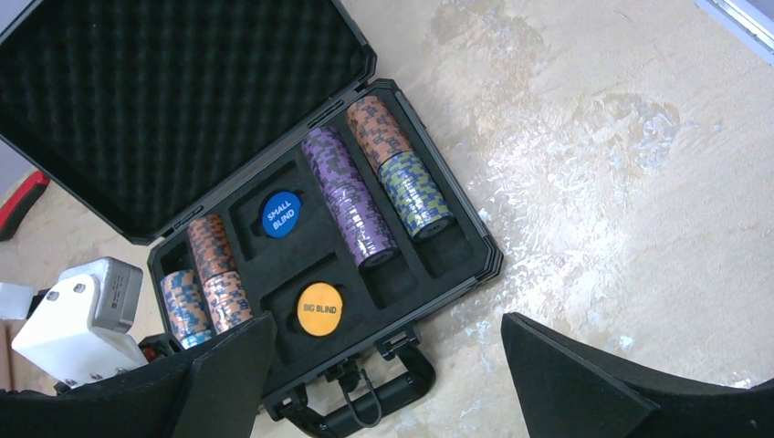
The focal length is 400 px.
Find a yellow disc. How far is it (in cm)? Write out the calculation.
Position in the image: (320, 303)
Endpoints: (314, 335), (324, 283)
Span in pixels = √((324 - 314)² + (335 - 283)²) = 53 px
Physical span ≈ 4.8 cm
Distance = focal length × physical span / span in pixels = 400 × 4.8 / 53 = 36.2 cm
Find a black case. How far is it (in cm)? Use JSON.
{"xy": [168, 95], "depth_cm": 38.4}
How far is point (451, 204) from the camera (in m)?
0.322
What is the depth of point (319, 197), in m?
0.366
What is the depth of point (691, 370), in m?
0.285
